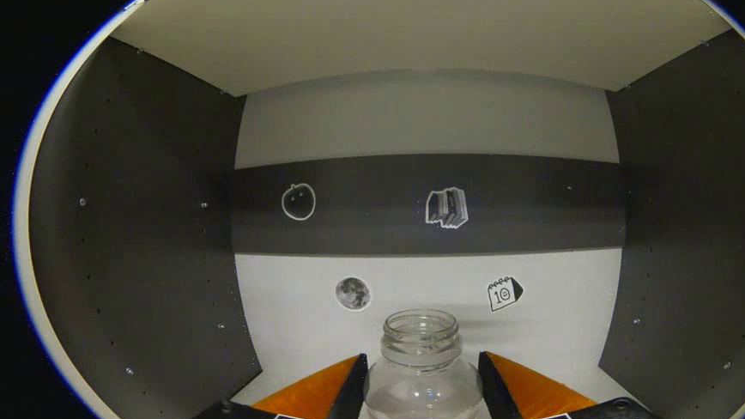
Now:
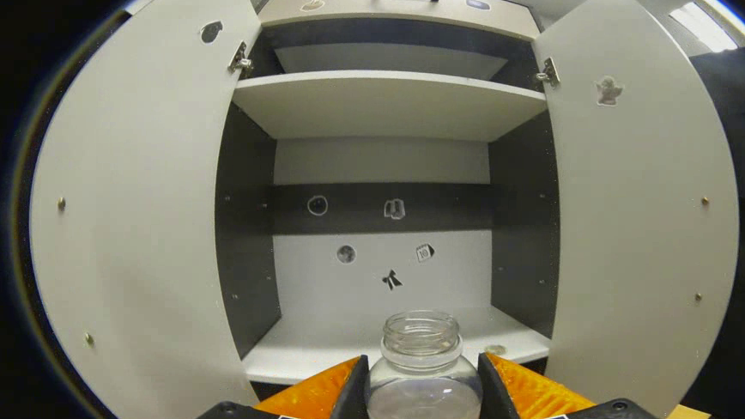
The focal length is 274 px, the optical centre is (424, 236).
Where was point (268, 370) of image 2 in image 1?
hidden
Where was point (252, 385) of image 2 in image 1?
out of view
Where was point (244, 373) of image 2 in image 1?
hidden
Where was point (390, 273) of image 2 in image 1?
hidden
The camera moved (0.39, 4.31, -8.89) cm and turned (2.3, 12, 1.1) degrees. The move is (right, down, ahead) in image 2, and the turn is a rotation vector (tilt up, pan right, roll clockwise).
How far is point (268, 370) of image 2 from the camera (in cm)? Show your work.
In image 1: hidden, so can't triangulate
Depth by eye ≈ 28.5 cm
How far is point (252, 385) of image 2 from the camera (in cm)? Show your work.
In image 1: out of view, so can't triangulate
Depth by eye ≈ 26.6 cm
